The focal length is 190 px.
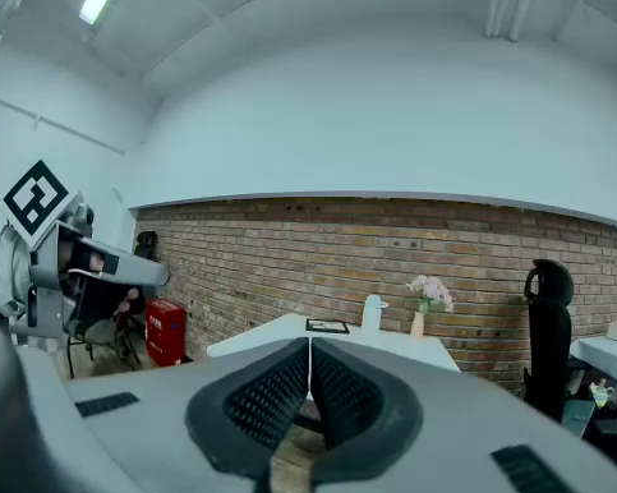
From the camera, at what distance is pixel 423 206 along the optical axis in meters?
0.87

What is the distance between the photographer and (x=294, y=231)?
1121 millimetres

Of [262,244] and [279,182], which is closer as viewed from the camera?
[279,182]

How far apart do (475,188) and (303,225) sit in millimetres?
895

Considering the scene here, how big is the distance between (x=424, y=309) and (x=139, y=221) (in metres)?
2.90

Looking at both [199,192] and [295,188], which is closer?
[295,188]

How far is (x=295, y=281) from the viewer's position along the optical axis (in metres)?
1.08

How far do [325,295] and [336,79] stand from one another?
132.2 centimetres

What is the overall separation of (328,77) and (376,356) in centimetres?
147.4

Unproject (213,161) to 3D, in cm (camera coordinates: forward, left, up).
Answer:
(127.0, 70.1, 61.9)

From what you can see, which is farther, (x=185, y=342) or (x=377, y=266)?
(x=185, y=342)

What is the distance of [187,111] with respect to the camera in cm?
158.9

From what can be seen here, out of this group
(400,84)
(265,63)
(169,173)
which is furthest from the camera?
(169,173)

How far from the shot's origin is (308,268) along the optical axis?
1.06 meters

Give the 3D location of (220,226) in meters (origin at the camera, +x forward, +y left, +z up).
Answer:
(1.354, 0.651, 0.142)

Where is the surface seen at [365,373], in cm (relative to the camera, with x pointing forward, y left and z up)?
(7.2, -2.4, -5.4)

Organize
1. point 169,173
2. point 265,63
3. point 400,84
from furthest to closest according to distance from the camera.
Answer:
point 169,173
point 265,63
point 400,84

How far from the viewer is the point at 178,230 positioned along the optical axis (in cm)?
156.6

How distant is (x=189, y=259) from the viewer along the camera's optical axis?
1.46 m

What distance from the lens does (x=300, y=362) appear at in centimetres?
10.1

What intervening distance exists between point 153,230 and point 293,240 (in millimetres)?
1692

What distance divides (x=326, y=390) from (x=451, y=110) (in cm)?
123.0

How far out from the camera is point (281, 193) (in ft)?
3.43
